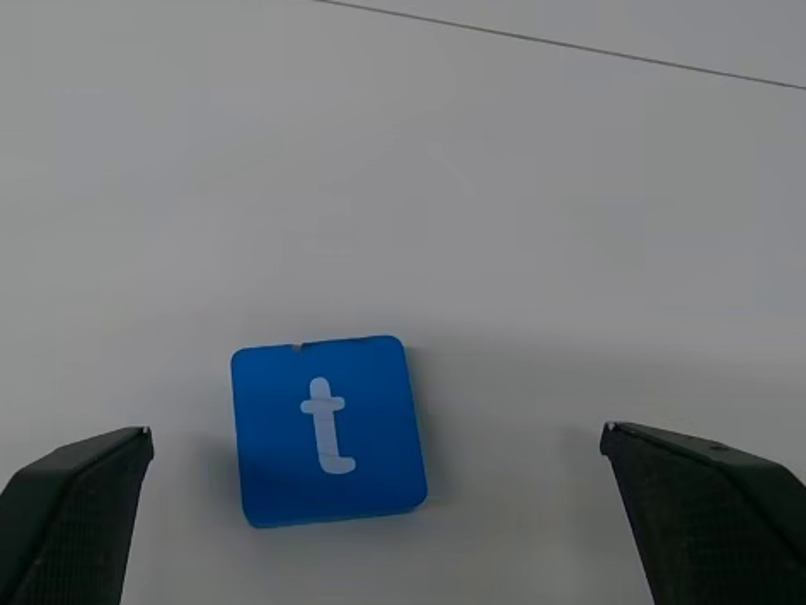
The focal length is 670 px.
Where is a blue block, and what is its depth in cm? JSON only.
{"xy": [328, 442], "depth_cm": 11.4}
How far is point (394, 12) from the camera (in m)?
0.174
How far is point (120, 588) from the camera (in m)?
0.089
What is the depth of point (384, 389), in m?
0.118
